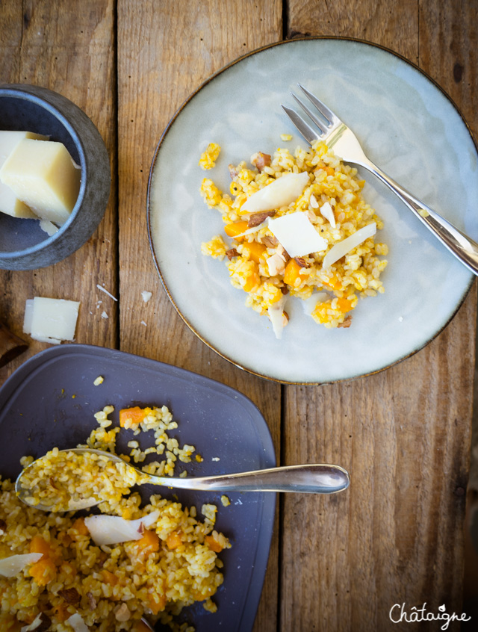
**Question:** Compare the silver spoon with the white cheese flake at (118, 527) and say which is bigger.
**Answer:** The silver spoon

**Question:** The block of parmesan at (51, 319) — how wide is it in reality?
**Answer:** 3.0 centimeters

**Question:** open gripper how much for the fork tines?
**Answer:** 2.2 centimeters

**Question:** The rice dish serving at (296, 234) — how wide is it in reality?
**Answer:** 9.7 centimeters

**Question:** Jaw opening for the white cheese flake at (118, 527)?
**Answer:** 1.7 centimeters

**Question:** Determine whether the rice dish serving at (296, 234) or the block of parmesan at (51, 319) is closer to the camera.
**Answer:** The rice dish serving

